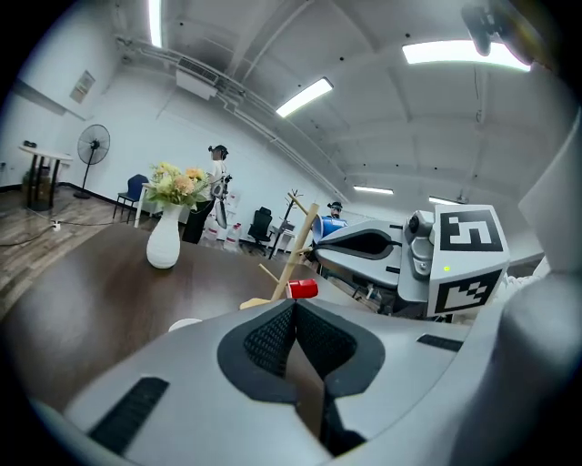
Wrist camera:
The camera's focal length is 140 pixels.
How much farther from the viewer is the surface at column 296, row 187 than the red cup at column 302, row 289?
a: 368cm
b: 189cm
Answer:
a
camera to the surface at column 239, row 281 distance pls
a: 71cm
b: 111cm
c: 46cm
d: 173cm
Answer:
c
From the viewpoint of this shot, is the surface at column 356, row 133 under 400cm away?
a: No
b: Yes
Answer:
b
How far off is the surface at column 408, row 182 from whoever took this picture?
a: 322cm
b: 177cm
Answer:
a
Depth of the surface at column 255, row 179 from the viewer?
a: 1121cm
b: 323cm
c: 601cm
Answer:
b
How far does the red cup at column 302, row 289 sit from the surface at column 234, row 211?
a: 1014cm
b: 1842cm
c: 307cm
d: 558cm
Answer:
c
